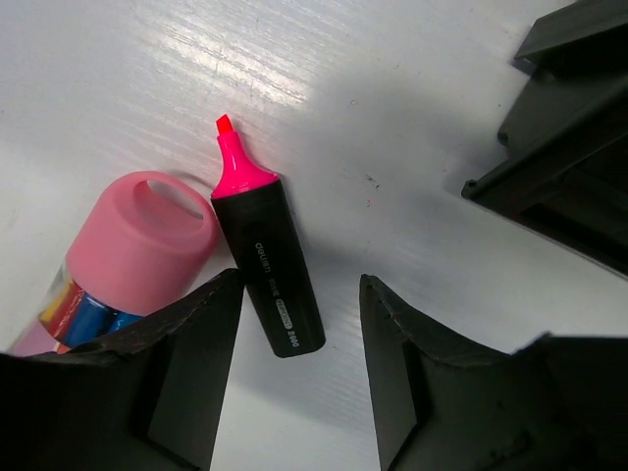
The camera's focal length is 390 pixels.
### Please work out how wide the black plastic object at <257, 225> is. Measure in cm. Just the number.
2.4

